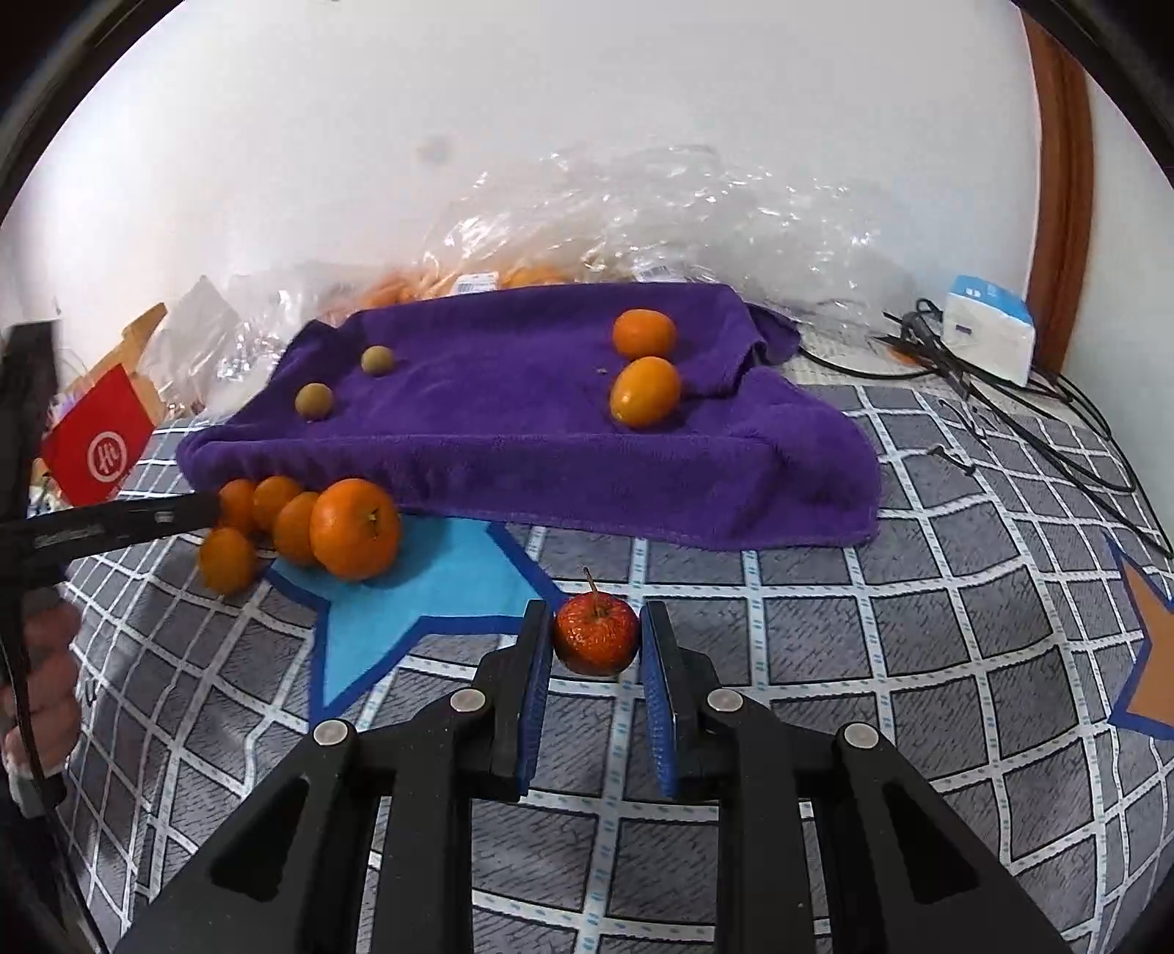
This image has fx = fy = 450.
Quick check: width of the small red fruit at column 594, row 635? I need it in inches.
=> 1 inch
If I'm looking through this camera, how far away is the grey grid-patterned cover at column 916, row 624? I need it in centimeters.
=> 13 centimeters
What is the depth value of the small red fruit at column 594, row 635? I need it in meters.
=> 0.11 meters
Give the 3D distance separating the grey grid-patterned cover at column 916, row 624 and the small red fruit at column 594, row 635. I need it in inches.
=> 5 inches
